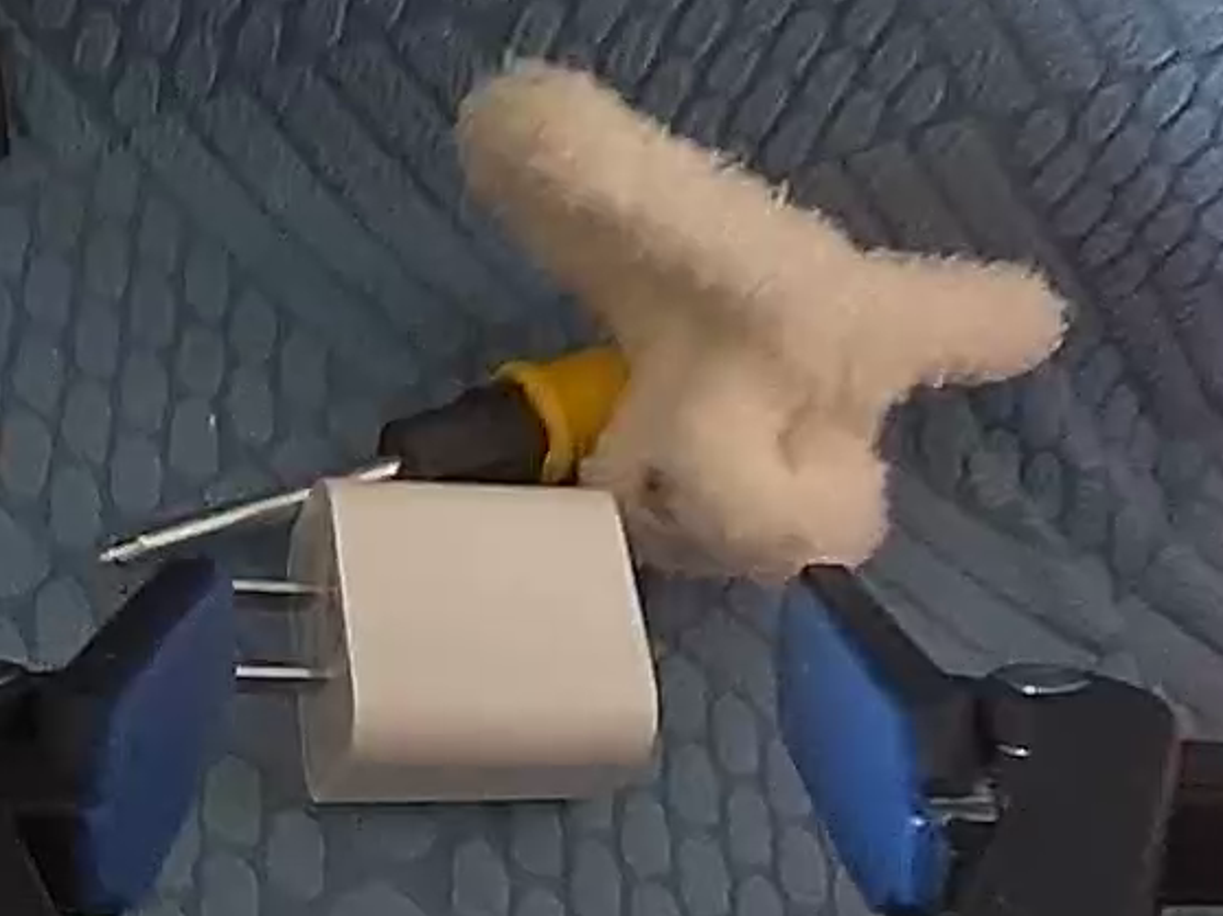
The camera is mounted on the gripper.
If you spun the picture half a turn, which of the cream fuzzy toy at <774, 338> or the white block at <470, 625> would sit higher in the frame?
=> the white block
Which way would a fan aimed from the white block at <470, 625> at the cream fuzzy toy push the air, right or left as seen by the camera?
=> right
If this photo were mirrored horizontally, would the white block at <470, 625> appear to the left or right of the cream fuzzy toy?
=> right
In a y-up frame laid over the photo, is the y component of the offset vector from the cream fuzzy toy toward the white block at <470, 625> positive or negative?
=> negative
